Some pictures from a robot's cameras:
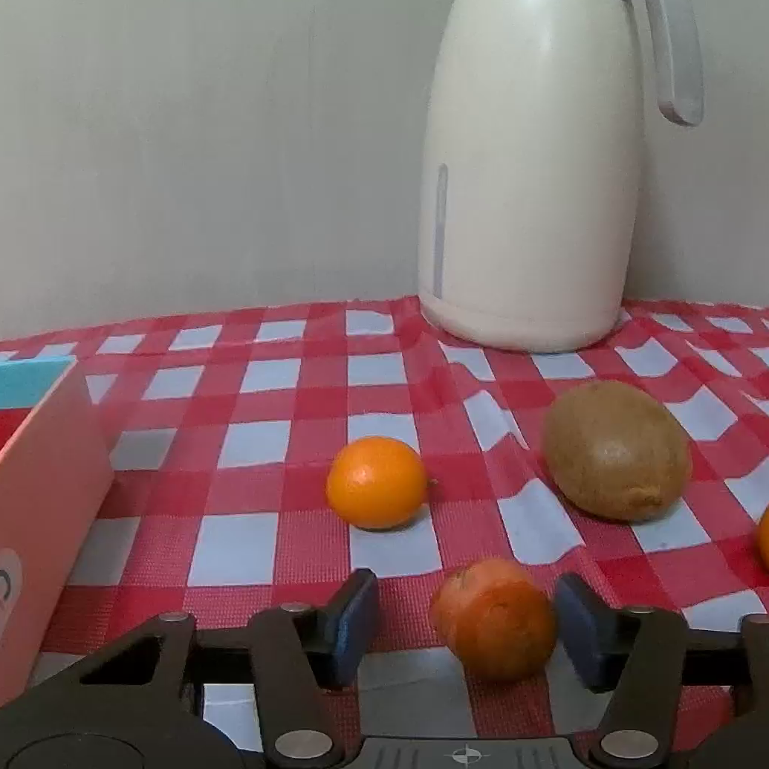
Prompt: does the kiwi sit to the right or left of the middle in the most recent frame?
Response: Right

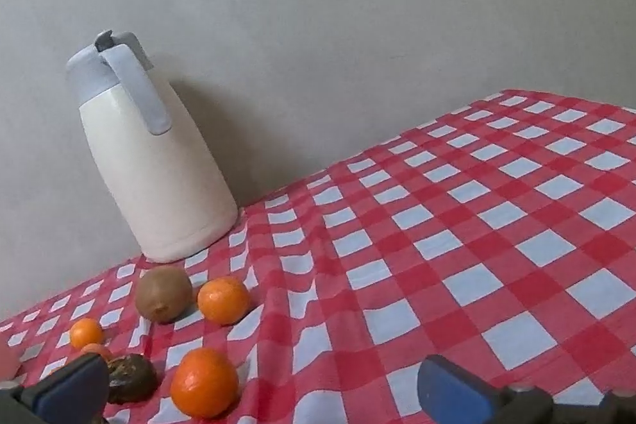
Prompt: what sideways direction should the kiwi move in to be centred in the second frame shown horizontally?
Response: Right

